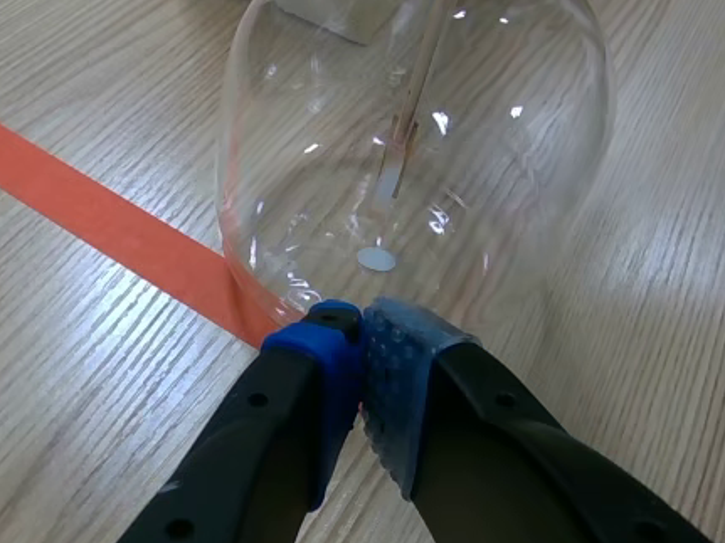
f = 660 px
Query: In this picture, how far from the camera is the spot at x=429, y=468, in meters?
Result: The spot at x=429, y=468 is at a depth of 0.106 m.
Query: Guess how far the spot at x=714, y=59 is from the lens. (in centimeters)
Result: From the viewpoint of this photo, the spot at x=714, y=59 is 29.4 cm away.
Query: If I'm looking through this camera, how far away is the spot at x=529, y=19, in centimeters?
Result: Measured from the camera, the spot at x=529, y=19 is 29.0 cm away.
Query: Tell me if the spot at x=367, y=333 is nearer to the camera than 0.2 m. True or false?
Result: True
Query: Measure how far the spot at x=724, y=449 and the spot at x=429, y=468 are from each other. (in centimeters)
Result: The spot at x=724, y=449 and the spot at x=429, y=468 sit about 12.5 cm from each other.
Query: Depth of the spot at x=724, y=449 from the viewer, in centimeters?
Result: The depth of the spot at x=724, y=449 is 19.0 cm.
